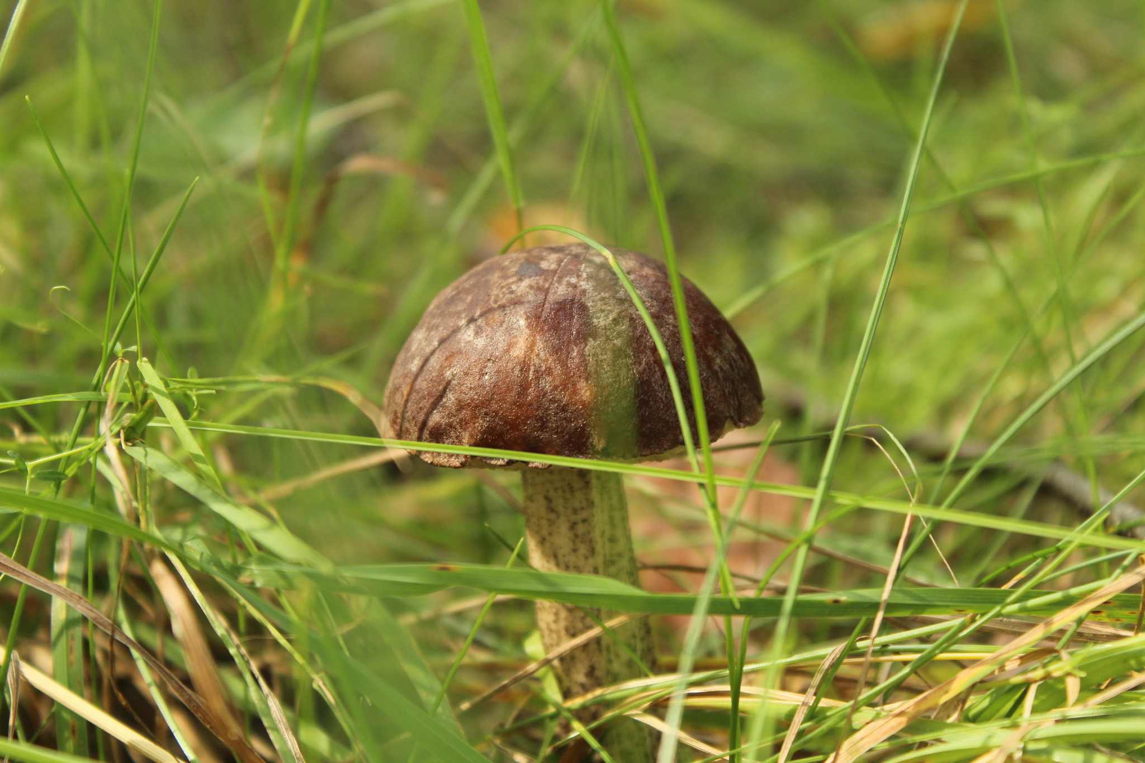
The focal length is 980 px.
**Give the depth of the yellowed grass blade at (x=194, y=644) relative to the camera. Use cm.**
approx. 18.6 cm

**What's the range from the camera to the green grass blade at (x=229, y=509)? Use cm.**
approx. 18.4 cm

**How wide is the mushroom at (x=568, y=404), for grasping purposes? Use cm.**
approx. 7.5 cm

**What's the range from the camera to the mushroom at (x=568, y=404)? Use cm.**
approx. 19.2 cm

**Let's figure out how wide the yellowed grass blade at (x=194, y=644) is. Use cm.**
approx. 0.5 cm

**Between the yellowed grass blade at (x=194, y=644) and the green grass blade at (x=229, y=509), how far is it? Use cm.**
approx. 2.7 cm

